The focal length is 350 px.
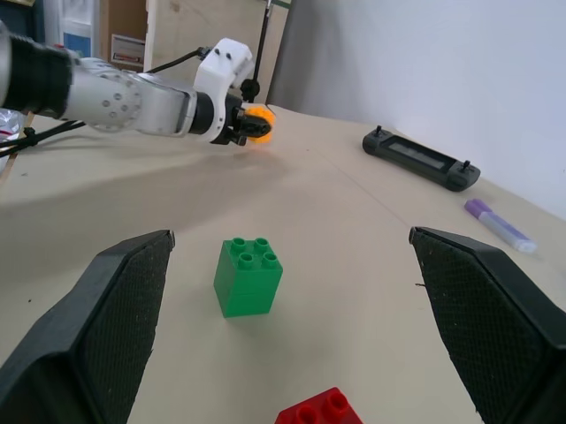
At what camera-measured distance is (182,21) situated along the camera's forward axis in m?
1.031

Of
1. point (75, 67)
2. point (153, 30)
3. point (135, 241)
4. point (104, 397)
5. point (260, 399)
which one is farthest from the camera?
point (153, 30)

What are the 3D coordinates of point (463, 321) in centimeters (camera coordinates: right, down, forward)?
(4.1, 2.5, 7.6)

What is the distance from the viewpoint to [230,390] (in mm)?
177

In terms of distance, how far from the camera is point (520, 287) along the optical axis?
6.5 centimetres

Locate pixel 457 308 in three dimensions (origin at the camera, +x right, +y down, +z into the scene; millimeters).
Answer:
(41, 23, 79)

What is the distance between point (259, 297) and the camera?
22.2cm

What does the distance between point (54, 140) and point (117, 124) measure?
109mm

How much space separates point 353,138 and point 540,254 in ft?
1.316

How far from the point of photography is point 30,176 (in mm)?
297

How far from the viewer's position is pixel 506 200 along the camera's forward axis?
2.073 ft

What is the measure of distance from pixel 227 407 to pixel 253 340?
0.047 m

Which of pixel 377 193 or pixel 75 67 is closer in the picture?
pixel 75 67

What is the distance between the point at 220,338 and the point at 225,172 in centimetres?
23.6

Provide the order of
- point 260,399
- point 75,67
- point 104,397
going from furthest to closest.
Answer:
point 75,67 → point 260,399 → point 104,397

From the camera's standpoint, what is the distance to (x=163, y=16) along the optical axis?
3.284ft

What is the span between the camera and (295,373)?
7.76 inches

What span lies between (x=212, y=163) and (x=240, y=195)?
7.8 cm

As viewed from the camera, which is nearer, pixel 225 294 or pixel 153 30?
pixel 225 294

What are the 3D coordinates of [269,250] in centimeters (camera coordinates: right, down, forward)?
(-0.6, 2.7, 22.9)

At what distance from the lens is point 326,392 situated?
0.148 m

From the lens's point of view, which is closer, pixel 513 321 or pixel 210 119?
pixel 513 321
